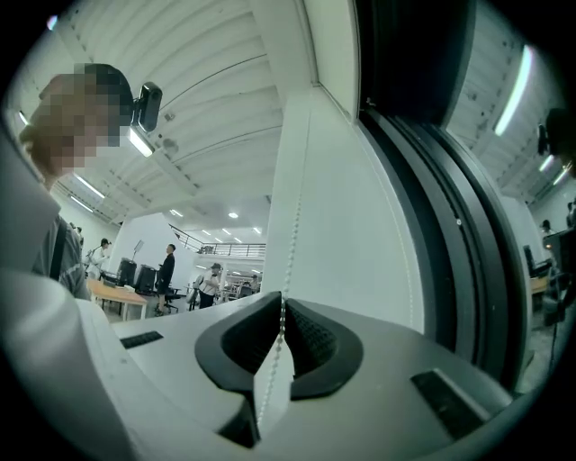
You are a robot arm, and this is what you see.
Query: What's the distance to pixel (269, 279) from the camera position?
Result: 197 millimeters
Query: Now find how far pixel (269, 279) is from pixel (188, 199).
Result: 2542 millimeters
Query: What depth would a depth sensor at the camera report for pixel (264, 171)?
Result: 1706 millimeters
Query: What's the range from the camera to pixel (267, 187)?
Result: 1761 millimeters
